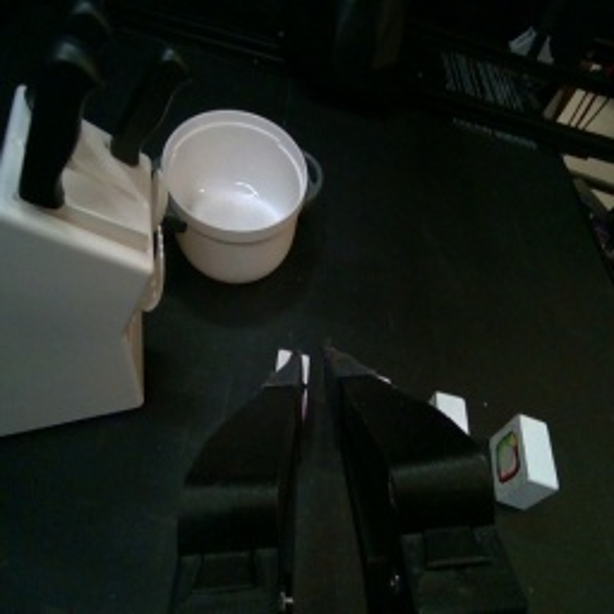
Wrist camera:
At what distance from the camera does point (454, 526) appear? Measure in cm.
7.2
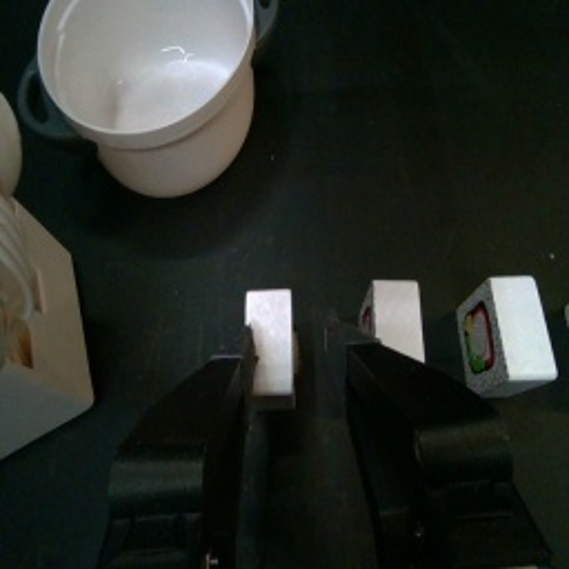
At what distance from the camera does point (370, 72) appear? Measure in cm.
22.7
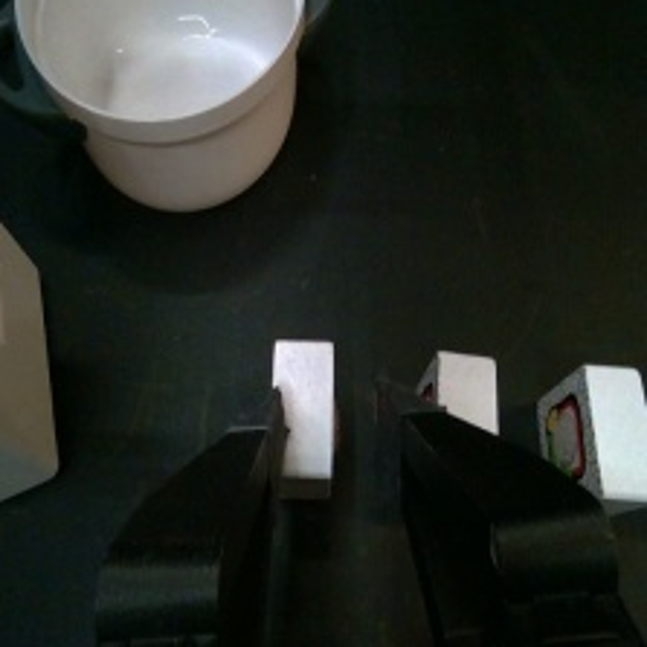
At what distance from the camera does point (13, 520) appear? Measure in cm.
16.2
